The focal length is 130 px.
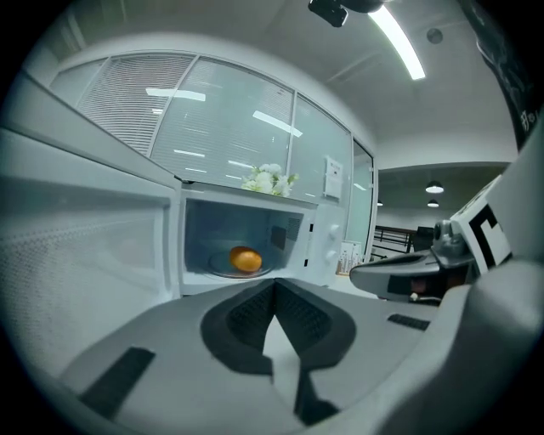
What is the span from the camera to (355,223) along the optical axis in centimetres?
178.0

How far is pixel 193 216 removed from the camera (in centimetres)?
43.4

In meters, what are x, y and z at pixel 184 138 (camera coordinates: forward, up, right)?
(0.706, 0.552, -0.619)

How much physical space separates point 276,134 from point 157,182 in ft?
3.78

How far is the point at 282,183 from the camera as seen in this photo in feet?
1.25

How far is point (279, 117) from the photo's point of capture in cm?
102.5

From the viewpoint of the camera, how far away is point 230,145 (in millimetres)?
862

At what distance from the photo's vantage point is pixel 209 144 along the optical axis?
0.79m

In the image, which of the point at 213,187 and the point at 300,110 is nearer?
the point at 213,187

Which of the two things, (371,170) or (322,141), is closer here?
(322,141)

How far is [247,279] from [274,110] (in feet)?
4.41

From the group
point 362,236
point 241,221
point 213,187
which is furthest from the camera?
point 362,236

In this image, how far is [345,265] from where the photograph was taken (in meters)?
0.47

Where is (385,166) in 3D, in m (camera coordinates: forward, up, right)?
(1.918, 0.990, 2.187)

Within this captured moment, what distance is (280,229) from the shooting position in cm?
43.8

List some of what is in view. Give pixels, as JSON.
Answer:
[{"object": "glass turntable", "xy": [212, 267]}]

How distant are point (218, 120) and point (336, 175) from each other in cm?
136.4

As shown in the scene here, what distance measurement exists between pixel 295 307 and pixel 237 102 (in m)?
1.31
